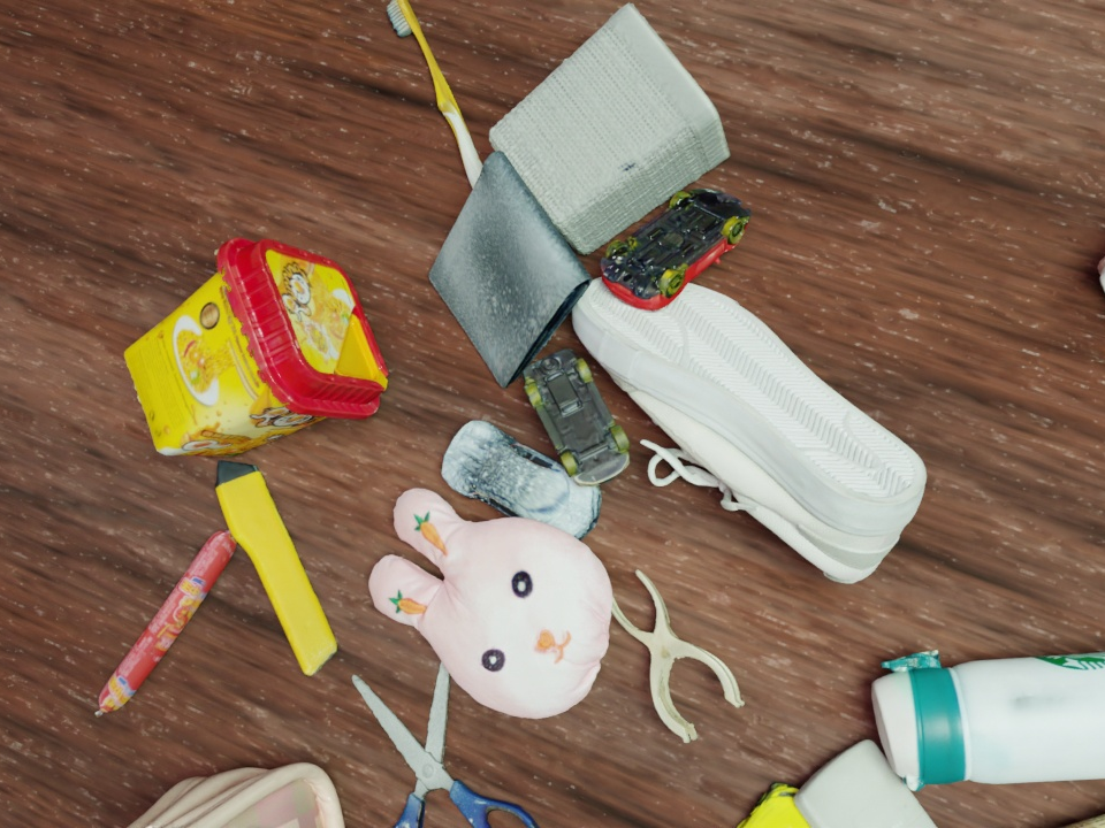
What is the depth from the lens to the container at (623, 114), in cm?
64.5
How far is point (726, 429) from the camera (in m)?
0.57
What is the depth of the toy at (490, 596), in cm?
63.6
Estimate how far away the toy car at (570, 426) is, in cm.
64.3
